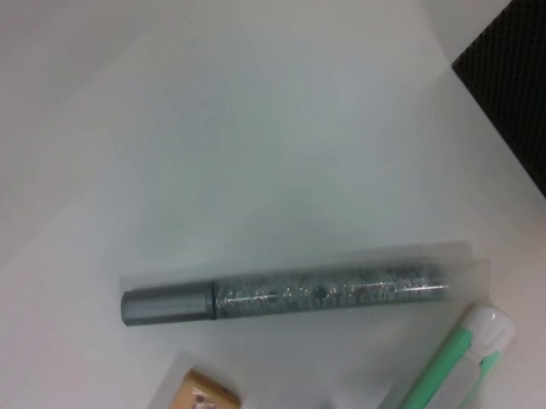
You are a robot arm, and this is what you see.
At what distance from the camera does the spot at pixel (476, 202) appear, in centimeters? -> about 19.5 cm
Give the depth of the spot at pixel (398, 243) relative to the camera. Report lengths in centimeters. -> about 19.3 cm
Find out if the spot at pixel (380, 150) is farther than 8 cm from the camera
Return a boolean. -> true
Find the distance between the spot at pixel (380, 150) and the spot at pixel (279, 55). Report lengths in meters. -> about 0.053 m
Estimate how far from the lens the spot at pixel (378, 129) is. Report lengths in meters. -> about 0.197 m
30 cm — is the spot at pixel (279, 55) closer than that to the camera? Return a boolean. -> true
